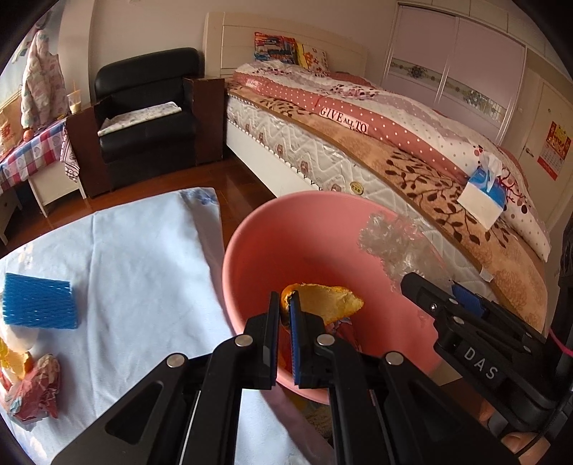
Tell me how far into the scene the surface at x=124, y=135 sits, measured from the camera. Roughly is fine. ~814 mm.
The surface at x=109, y=181 to the surface at x=181, y=275, how far? Roughly is fine. ~1237 mm.
How far does the surface at x=181, y=275 lie from the point of view of this shot? Roughly is fine. ~191 mm.
Checking: how far is the surface at x=176, y=147 from my camera right now? Roughly is fine. ~1056 mm.
Depth comparison between the surface at x=237, y=313 and the surface at x=109, y=181: which is farther? The surface at x=109, y=181.
